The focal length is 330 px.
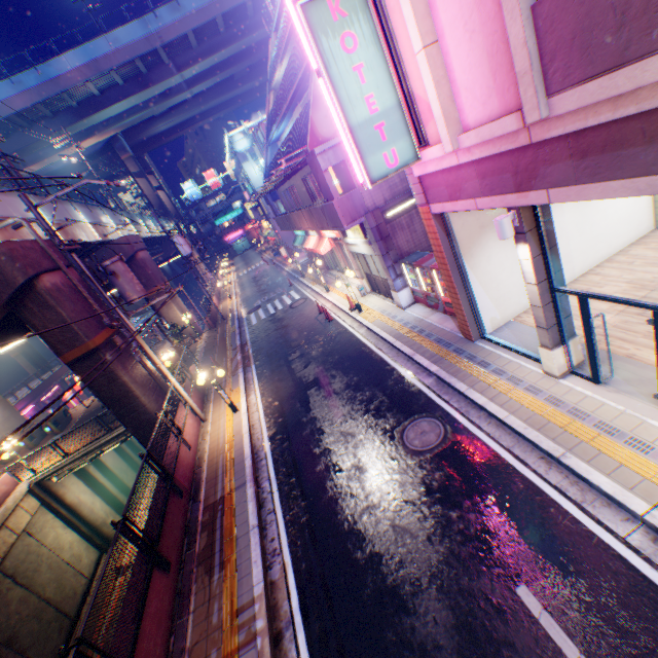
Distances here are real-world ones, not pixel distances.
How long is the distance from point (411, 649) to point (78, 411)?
27598 mm

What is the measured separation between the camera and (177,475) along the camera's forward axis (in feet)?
33.2

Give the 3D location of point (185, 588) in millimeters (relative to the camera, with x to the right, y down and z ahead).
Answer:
(-3259, 5899, 7477)

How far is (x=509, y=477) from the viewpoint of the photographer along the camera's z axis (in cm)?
655

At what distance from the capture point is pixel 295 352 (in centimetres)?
1655

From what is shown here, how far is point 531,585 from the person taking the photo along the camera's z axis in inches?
198

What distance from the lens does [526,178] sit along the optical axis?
5668 mm

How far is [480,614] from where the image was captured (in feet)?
16.5

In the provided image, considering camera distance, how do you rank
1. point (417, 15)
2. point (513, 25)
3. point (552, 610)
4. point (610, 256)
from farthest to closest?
point (610, 256) → point (417, 15) → point (552, 610) → point (513, 25)

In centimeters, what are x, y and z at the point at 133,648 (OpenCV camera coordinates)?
(-335, 546, 562)

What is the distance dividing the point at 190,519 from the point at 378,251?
1133 centimetres

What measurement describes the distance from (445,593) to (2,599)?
18.8m

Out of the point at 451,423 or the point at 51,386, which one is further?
the point at 51,386

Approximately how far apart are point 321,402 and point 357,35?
992cm

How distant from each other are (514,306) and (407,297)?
470 centimetres

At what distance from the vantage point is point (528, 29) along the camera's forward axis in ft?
13.8

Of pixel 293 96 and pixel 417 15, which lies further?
pixel 293 96

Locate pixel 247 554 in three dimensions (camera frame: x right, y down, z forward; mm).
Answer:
(-1872, 5169, 7535)

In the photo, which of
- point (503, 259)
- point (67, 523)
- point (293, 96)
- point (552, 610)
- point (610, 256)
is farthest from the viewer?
point (67, 523)

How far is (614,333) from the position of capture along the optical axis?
8148 millimetres

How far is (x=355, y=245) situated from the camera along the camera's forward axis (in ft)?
51.9

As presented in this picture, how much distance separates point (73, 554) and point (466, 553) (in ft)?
70.0

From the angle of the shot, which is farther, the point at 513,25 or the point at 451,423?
the point at 451,423
